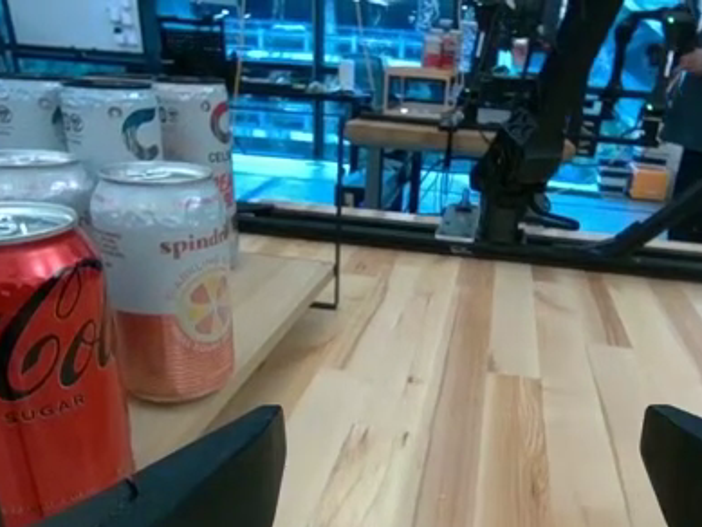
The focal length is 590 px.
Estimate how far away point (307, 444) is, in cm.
37.8
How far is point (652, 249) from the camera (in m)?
0.791
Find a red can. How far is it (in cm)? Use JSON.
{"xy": [6, 260], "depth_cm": 19.2}
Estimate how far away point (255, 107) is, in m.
4.155
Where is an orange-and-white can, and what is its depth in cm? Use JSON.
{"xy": [159, 219], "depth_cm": 28.0}
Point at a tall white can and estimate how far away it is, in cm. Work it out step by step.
Position in the image: (107, 105)
Edges: (65, 128), (157, 115)
Size in pixels = sqrt((157 - 65)^2 + (128 - 115)^2) = 93 px
True size: about 5.6 cm
Depth = focal length * true size / size in pixels = 590 * 5.6 / 93 = 35.5 cm
